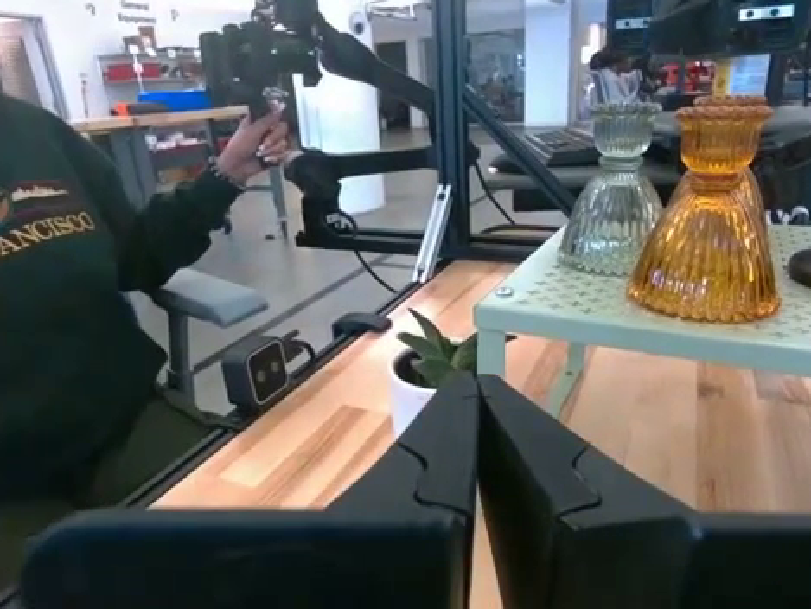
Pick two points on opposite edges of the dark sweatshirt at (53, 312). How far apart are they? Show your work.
Actual size ≈ 44.1 cm
Edge pixels: (53, 116), (53, 476)
Size in the image = 476 - 116 = 360 px
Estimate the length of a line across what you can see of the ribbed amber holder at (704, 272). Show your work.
Actual size ≈ 9.4 cm
Edge pixels: (695, 108), (704, 321)
Size in the image = sqrt((704 - 695)^2 + (321 - 108)^2) = 213 px
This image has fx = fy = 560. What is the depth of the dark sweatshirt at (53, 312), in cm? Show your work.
Distance from the camera = focal length * actual size / size in the image = 560 * 44.1 / 360 = 68.6 cm
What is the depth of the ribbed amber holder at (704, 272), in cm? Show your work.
Distance from the camera = focal length * actual size / size in the image = 560 * 9.4 / 213 = 24.7 cm
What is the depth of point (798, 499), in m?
0.335
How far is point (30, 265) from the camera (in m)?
0.627
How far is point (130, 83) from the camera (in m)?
3.389
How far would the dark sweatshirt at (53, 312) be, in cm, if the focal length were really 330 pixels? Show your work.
Distance from the camera = focal length * actual size / size in the image = 330 * 44.1 / 360 = 40.4 cm
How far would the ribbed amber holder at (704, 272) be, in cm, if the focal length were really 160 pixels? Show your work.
Distance from the camera = focal length * actual size / size in the image = 160 * 9.4 / 213 = 7.1 cm
